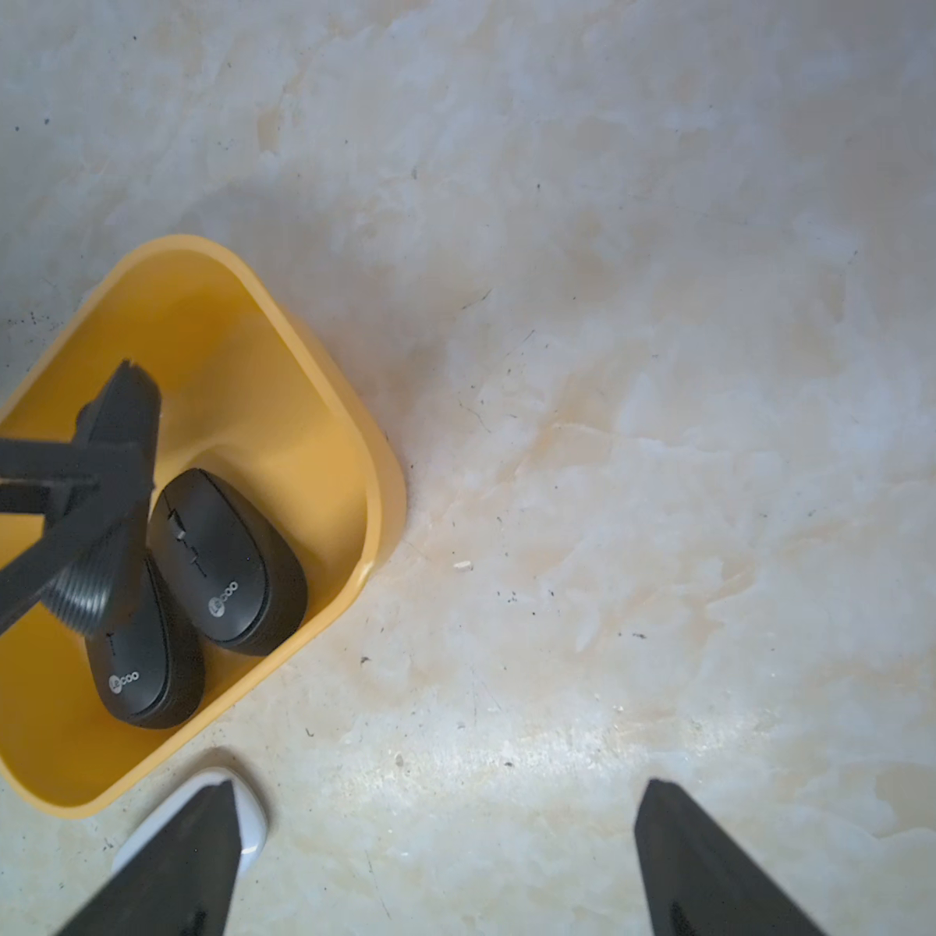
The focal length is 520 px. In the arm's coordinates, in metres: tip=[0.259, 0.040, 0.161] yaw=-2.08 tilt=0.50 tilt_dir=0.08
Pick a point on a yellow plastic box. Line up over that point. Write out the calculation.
Yellow plastic box: at (267, 420)
Going straight down, the gripper lands at: (541, 589)
Gap right in the image: about -0.140 m
Gap up in the image: about 0.072 m
Image right, in the arm's axes = (cos(yaw), sin(yaw)) = (cos(-2.08), sin(-2.08)) = (-0.487, -0.873)
Image up, in the arm's axes = (-sin(yaw), cos(yaw)) = (0.873, -0.487)
Move = gap right * image right + gap up * image up = -0.140 * (-0.487, -0.873) + 0.072 * (0.873, -0.487) = (0.131, 0.087) m
Target = tip + move = (0.259, 0.040) + (0.131, 0.087) = (0.390, 0.127) m
Distance to move = sqrt(0.131^2 + 0.087^2) = 0.157 m
Lined up to begin with (within 0.02 m)? 0.157 >= 0.02, so no
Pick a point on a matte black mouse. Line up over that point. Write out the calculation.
Matte black mouse: at (226, 563)
Going straight down, the gripper lands at: (541, 589)
Gap right in the image: about -0.143 m
Gap up in the image: about 0.008 m
Image right, in the arm's axes = (cos(yaw), sin(yaw)) = (cos(-2.08), sin(-2.08)) = (-0.487, -0.873)
Image up, in the arm's axes = (-sin(yaw), cos(yaw)) = (0.873, -0.487)
Move = gap right * image right + gap up * image up = -0.143 * (-0.487, -0.873) + 0.008 * (0.873, -0.487) = (0.077, 0.121) m
Target = tip + move = (0.259, 0.040) + (0.077, 0.121) = (0.336, 0.161) m
Distance to move = sqrt(0.077^2 + 0.121^2) = 0.143 m
Lined up to begin with (within 0.02 m)? 0.143 >= 0.02, so no
